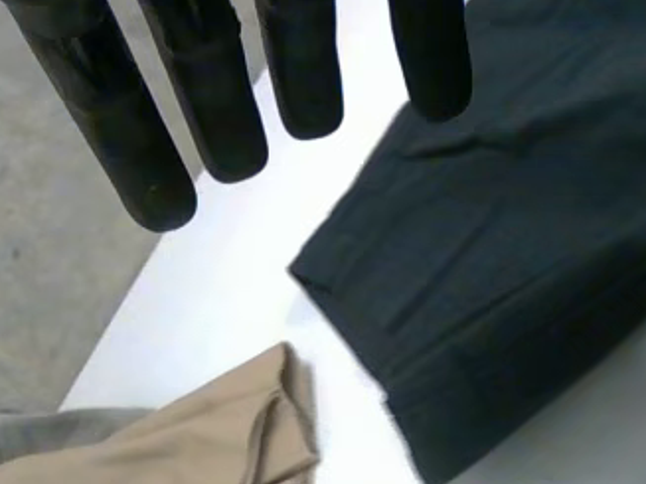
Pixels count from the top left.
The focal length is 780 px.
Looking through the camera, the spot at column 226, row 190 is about 68.6 centimetres away.
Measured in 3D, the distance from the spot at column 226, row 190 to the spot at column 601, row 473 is 48.9 centimetres.
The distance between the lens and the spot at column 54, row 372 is 75.0 centimetres.
